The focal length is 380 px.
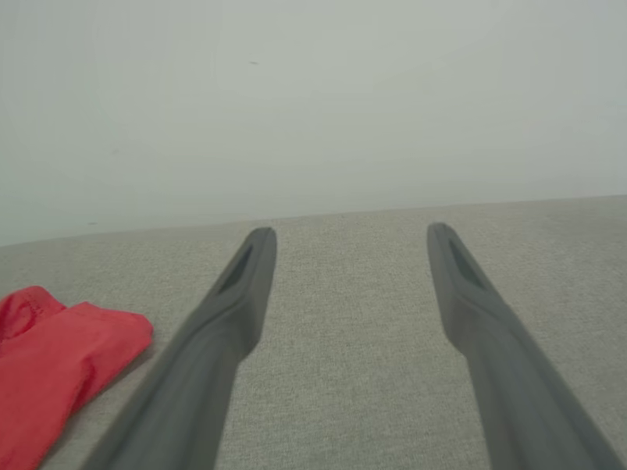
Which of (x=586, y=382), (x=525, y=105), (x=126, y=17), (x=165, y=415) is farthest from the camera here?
(x=525, y=105)

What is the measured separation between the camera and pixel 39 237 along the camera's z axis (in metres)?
0.643

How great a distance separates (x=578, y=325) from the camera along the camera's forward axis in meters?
0.271

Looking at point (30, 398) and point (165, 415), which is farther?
point (30, 398)

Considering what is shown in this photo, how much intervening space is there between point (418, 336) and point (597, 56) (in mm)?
578

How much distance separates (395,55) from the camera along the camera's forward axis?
0.522 meters

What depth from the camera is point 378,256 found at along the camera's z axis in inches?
14.52

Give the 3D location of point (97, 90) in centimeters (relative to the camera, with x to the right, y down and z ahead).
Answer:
(-28.6, -19.2, 53.5)

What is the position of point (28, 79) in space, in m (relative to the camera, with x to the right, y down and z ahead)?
(-0.367, -0.202, 0.524)

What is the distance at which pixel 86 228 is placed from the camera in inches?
25.12

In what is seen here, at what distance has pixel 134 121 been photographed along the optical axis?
0.557m

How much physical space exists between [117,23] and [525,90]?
22.98 inches

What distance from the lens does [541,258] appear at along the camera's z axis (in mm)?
348

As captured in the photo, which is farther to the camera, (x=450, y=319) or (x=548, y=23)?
(x=548, y=23)

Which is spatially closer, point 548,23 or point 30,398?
point 30,398

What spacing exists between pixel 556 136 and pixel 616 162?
15.3 cm

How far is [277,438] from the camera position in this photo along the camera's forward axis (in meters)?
0.226

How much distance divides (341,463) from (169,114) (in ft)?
1.634

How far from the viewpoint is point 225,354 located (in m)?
0.080

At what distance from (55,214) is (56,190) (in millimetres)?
40

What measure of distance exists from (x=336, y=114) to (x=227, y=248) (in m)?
0.271

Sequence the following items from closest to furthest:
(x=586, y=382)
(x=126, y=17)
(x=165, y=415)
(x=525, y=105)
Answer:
(x=165, y=415), (x=586, y=382), (x=126, y=17), (x=525, y=105)

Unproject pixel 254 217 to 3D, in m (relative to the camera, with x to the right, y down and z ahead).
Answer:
(-0.095, -0.029, 0.637)
